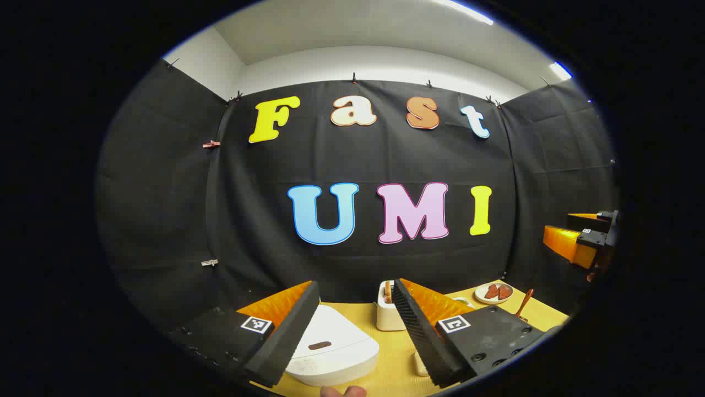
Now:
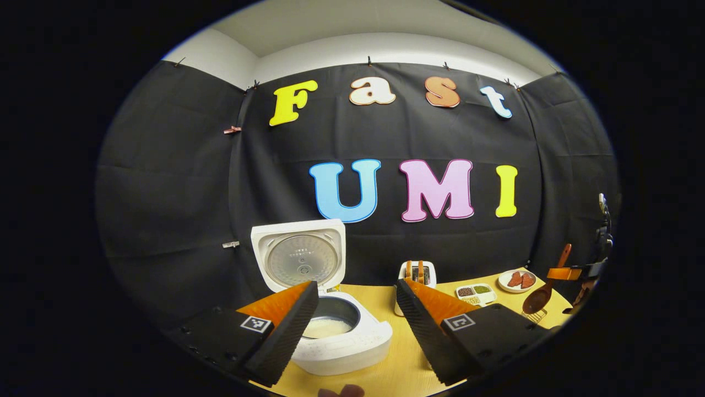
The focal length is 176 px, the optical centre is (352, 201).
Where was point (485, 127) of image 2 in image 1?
[462, 148]
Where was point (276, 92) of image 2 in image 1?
[258, 107]
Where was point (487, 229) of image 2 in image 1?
[462, 247]
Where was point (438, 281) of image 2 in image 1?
hidden
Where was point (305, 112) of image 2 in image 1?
[285, 130]
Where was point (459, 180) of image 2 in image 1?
[435, 202]
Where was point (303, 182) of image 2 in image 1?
[281, 203]
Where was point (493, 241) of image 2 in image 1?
[468, 258]
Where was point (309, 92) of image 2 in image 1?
[291, 109]
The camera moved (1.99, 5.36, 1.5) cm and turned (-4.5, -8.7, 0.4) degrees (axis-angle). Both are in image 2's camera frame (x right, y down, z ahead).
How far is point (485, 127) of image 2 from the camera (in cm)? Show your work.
In image 1: (462, 148)
Lens distortion: too large to triangulate
Depth by eye ≈ 64.3 cm
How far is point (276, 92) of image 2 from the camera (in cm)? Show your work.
In image 1: (258, 107)
Lens distortion: too large to triangulate
Depth by eye ≈ 82.6 cm
